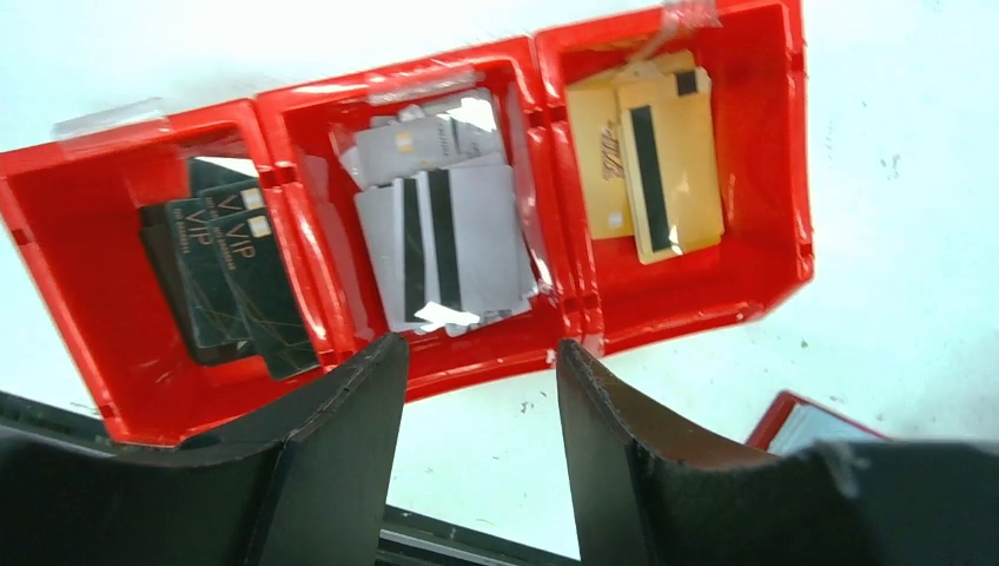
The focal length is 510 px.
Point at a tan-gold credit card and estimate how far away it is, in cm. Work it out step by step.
Position in the image: (667, 136)
Opposite edges: (662, 77), (678, 253)
Size in pixels = √((678 - 662)² + (253 - 77)²) = 177 px
Physical size ≈ 10.3 cm
Distance = focal length · physical size / size in pixels = 510 · 10.3 / 177 = 29.7 cm
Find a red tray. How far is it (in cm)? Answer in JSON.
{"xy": [619, 305], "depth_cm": 32.2}
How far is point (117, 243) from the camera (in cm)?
27.3
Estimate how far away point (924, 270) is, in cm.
34.8
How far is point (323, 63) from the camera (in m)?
0.28
